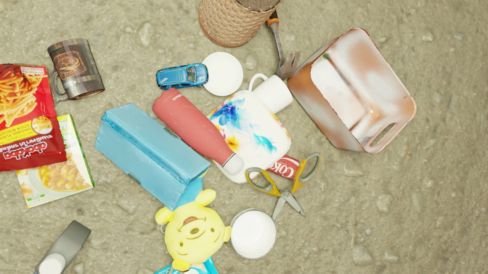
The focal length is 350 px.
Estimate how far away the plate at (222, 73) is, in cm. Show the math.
Edge pixels: (222, 51), (222, 96)
True size ≈ 10.6 cm
Size in pixels = 96 − 51 = 45 px
Distance from the camera = focal length × true size ÷ size in pixels = 350 × 10.6 ÷ 45 = 82.4 cm
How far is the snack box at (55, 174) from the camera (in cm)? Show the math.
Edge pixels: (57, 116), (82, 191)
True size ≈ 16.7 cm
Size in pixels = √((82 − 57)² + (191 − 116)²) = 79 px
Distance from the camera = focal length × true size ÷ size in pixels = 350 × 16.7 ÷ 79 = 74.0 cm
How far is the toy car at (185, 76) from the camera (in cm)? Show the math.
Edge pixels: (156, 79), (208, 73)
True size ≈ 11.7 cm
Size in pixels = √((208 − 156)² + (79 − 73)²) = 52 px
Distance from the camera = focal length × true size ÷ size in pixels = 350 × 11.7 ÷ 52 = 78.7 cm
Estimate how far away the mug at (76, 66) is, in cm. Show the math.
Edge pixels: (63, 40), (82, 98)
True size ≈ 12.8 cm
Size in pixels = √((82 − 63)² + (98 − 40)²) = 61 px
Distance from the camera = focal length × true size ÷ size in pixels = 350 × 12.8 ÷ 61 = 73.4 cm
